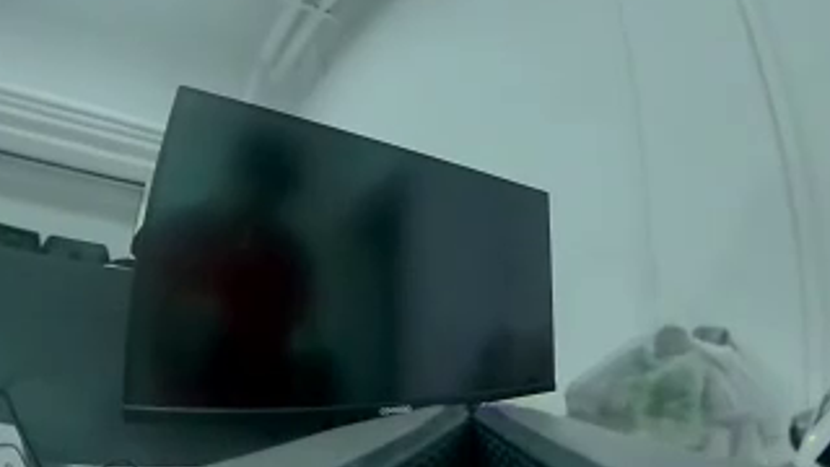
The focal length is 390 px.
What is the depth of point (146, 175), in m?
3.21
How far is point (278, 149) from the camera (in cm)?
45.0
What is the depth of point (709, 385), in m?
0.47
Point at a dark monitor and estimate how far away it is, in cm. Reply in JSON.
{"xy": [309, 265], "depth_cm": 44.7}
